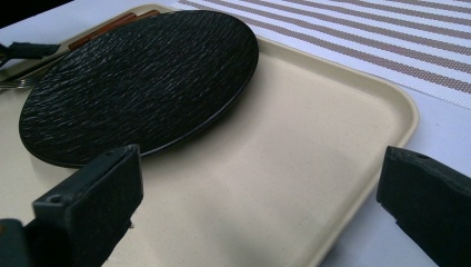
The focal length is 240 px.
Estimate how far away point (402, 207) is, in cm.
7.4
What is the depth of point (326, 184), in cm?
13.9
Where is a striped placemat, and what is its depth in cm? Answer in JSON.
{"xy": [399, 40], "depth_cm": 21.6}
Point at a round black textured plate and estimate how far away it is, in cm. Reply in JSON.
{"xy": [146, 85], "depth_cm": 21.4}
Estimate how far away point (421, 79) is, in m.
0.18
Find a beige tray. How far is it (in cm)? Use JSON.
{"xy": [257, 190], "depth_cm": 14.4}
